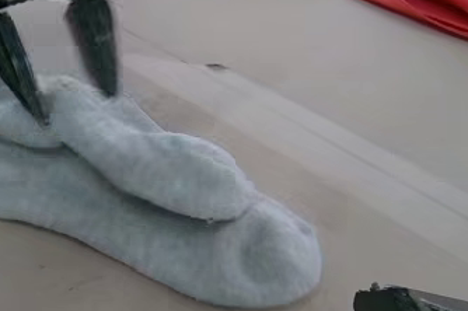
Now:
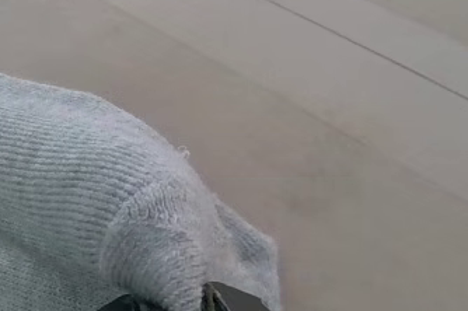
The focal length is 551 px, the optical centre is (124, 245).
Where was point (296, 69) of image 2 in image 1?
[313, 158]
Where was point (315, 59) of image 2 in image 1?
[323, 155]
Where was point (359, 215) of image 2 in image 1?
[354, 228]
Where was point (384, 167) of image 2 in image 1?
[365, 209]
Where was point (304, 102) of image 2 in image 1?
[320, 175]
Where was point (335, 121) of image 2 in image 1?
[337, 185]
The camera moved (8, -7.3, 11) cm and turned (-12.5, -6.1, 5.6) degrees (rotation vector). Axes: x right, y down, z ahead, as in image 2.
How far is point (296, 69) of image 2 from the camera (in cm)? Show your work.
Same point in image 1: (313, 158)
Lens distortion: small
Without the rotation = (313, 158) rotated by (12.5, 6.1, -5.6) degrees = (380, -3)
Parallax in x = 380 − 296 = 84 px
Pixels from centre = 380 − 124 = 256 px
Depth = (focal length × move right − pixels from centre × move ahead) / parallax = (551 × 8 − 256 × 11) / 84 = (4408 − 2816) / 84 = 1592 / 84 = 19.0 cm
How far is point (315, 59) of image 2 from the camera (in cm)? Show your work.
Same point in image 1: (323, 155)
Lens distortion: small
Without the rotation = (323, 155) rotated by (12.5, 6.1, -5.6) degrees = (392, -8)
Parallax in x = 392 − 315 = 77 px
Pixels from centre = 392 − 124 = 268 px
Depth = (focal length × move right − pixels from centre × move ahead) / parallax = (551 × 8 − 268 × 11) / 77 = (4408 − 2948) / 77 = 1460 / 77 = 19.0 cm
